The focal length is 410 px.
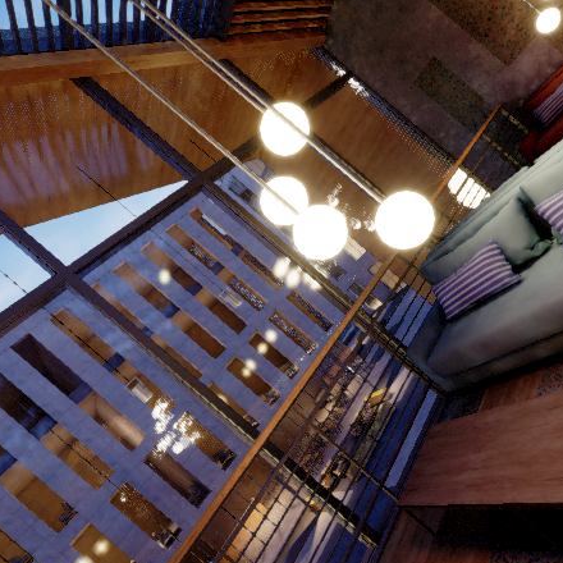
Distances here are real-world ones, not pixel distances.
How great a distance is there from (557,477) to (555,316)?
105cm

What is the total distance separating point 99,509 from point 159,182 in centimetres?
1538

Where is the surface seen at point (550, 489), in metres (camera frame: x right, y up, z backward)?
(1.06, -0.82, -1.55)

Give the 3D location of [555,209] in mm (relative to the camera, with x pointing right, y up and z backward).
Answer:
(1655, 427, -2487)

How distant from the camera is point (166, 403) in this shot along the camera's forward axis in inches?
1042

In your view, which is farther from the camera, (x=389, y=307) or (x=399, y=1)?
(x=389, y=307)

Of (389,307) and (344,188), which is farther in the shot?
(389,307)

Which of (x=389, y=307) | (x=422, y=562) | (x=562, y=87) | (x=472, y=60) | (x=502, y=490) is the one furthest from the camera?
(x=389, y=307)

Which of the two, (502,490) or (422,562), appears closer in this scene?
(502,490)

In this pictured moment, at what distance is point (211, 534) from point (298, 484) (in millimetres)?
24320

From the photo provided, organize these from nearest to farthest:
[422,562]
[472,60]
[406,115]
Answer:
[422,562] → [472,60] → [406,115]

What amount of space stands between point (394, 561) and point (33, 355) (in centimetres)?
2345

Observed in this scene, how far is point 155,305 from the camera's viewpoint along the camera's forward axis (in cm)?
3054

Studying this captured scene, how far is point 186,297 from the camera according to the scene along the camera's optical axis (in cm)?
2298

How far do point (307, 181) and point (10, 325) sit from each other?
279 inches

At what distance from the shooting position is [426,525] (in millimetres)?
2509

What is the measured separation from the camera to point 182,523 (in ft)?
57.8

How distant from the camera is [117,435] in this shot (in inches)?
967

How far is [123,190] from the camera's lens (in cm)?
790

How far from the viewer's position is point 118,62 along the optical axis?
1.55 meters

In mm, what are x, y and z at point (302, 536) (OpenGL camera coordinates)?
(961, -11510, -17716)

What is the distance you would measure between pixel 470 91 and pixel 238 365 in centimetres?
2641

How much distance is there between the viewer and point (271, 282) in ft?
92.1
